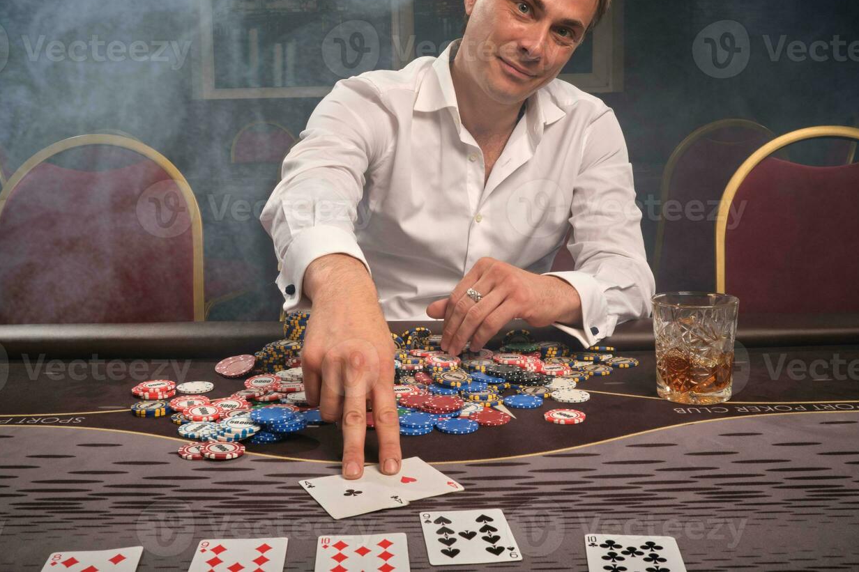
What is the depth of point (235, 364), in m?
1.235
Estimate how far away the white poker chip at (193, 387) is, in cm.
114.4
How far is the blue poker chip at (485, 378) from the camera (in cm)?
117.0
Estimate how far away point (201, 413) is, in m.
1.034
